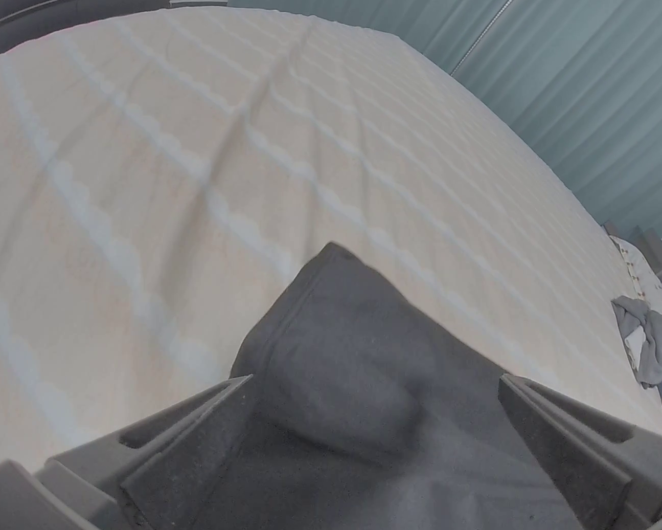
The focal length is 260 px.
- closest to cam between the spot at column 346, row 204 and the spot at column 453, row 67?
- The nearer one is the spot at column 346, row 204.
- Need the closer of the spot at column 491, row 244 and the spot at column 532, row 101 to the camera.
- The spot at column 491, row 244 is closer.
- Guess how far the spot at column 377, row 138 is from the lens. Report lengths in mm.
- Roughly 296 millimetres.
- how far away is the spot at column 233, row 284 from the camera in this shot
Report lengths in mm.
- Close to 148 millimetres.
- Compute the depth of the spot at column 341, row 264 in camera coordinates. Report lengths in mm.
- It's 168 millimetres away.
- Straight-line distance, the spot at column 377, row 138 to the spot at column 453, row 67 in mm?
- Somewhere around 1281 millimetres.
